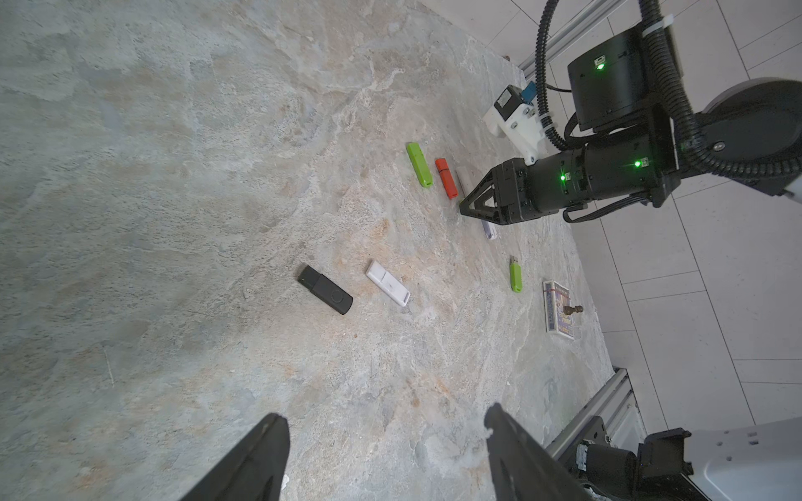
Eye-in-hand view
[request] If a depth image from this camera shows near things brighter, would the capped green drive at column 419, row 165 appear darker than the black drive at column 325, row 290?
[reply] Yes
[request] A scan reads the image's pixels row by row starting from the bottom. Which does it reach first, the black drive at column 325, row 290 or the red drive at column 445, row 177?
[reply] The black drive
